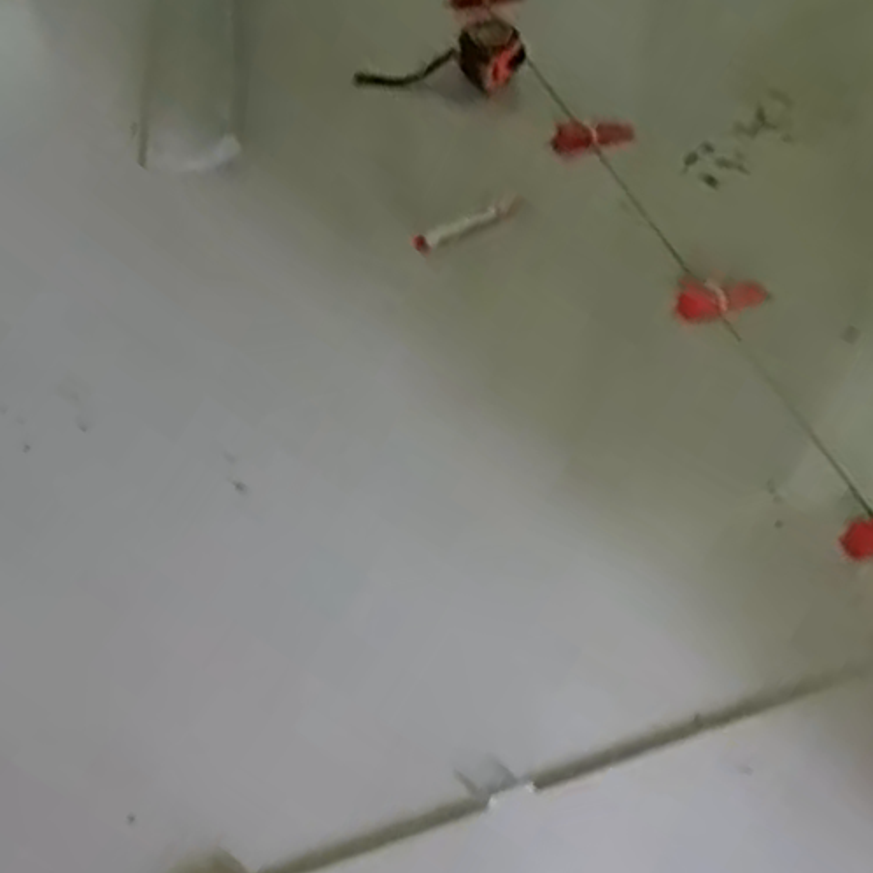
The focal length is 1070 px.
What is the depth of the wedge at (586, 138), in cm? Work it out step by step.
Opposite edges: (549, 145), (633, 128)
Real size ≈ 8.4 cm
Apparent size = sqrt((633 - 549)^2 + (145 - 128)^2) = 86 px
Distance = focal length * real size / apparent size = 1070 * 8.4 / 86 = 104.5 cm
